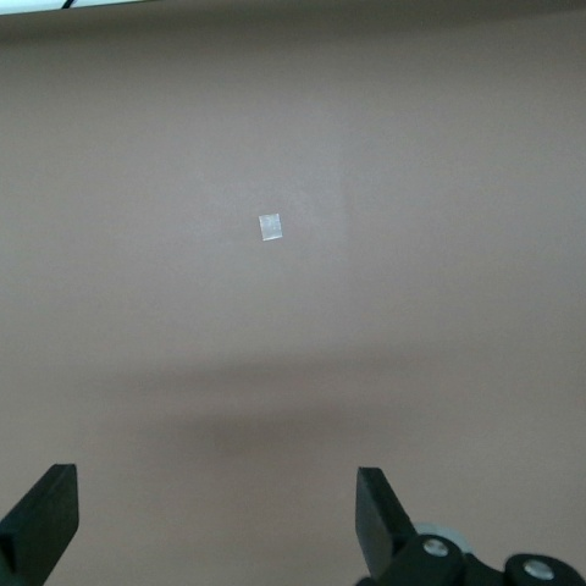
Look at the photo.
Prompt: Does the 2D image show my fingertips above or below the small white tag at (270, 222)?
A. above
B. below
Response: B

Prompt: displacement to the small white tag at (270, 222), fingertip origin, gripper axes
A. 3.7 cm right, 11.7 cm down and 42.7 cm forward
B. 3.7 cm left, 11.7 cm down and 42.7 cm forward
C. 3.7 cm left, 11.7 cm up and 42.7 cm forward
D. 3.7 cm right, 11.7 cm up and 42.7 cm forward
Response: D

